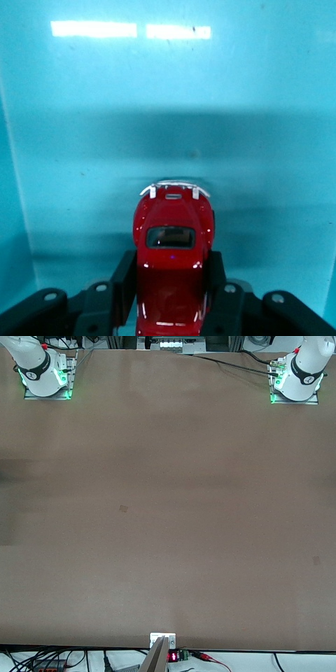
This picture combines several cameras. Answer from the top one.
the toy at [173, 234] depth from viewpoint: 5.4 in.
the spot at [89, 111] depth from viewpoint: 6.4 in.
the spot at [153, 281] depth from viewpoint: 5.2 in.
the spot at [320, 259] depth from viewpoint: 7.4 in.
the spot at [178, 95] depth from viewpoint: 6.3 in.
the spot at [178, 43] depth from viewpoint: 5.9 in.
